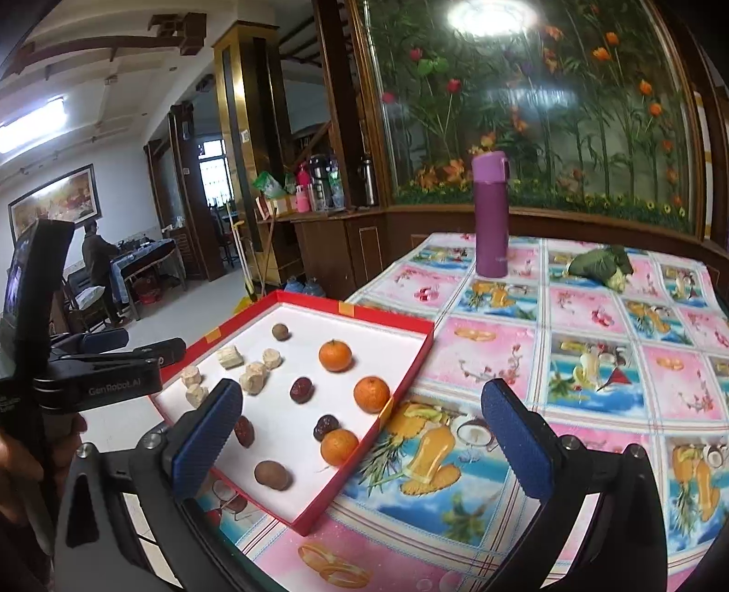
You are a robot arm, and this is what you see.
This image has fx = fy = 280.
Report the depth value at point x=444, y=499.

The range from the camera to point x=444, y=499 is 6.3 in.

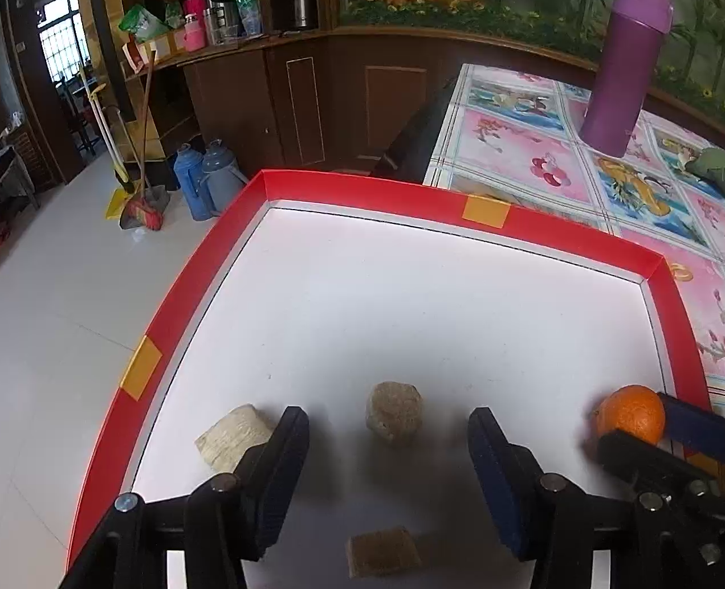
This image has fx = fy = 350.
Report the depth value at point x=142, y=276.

The range from the camera to point x=142, y=276 is 52.5 in.

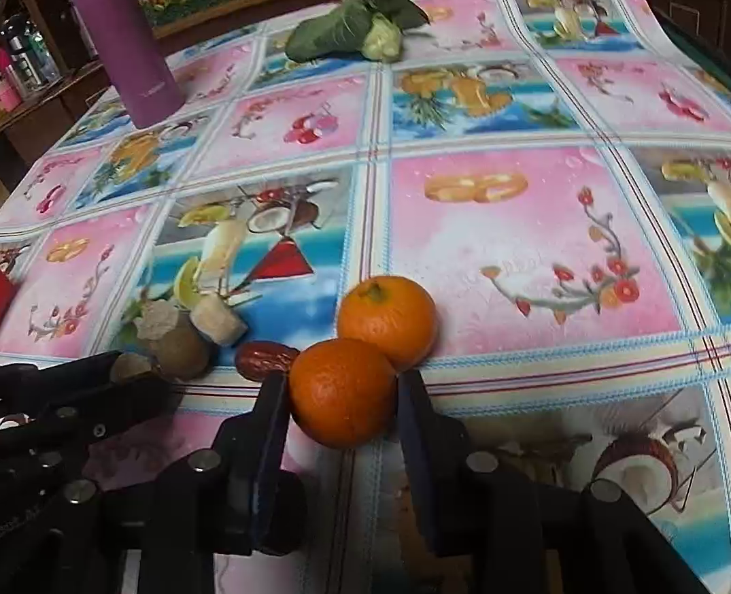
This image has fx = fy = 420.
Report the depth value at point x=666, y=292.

The range from the camera to point x=666, y=292 is 5.8 in.

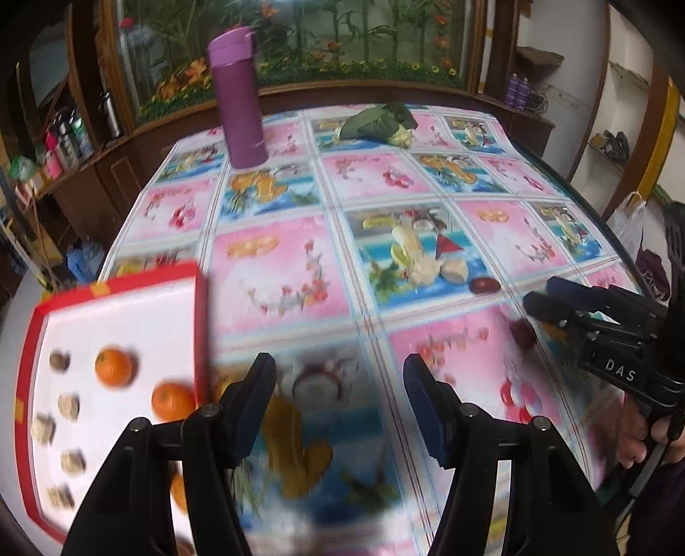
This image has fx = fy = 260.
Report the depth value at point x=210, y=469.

The range from the camera to point x=210, y=469 is 1.9 in.

